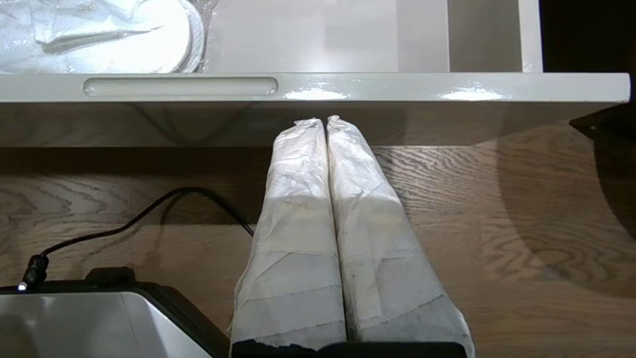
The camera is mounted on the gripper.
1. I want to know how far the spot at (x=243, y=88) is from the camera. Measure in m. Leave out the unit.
0.263
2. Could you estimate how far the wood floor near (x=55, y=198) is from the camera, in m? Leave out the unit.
0.812
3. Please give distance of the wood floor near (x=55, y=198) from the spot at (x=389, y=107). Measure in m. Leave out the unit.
0.772
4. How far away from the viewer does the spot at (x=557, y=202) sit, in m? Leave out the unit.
0.861
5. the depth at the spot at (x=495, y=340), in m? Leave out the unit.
0.837
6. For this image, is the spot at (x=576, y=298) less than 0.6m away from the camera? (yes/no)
no
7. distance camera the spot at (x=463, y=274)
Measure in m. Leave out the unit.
0.842
